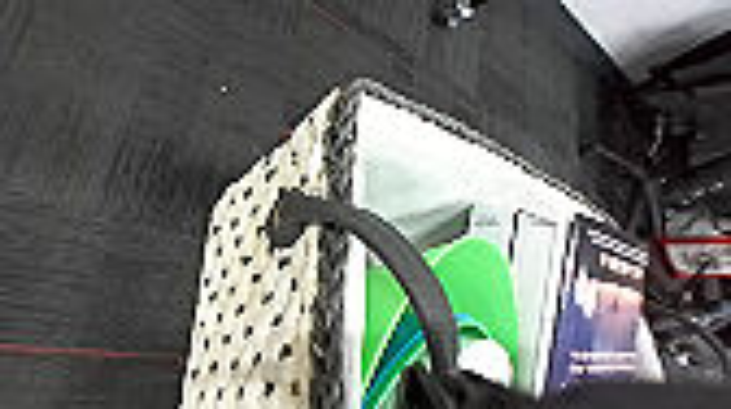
### Distance, the point at (620, 119) to the point at (637, 76) in cm?
roughly 22.1 centimeters

### The point at (637, 76) or the point at (485, 63), farther from camera?
The farther one is the point at (637, 76).

### For this photo, is the point at (97, 245) or the point at (620, 119) closer to the camera?
The point at (97, 245) is nearer.

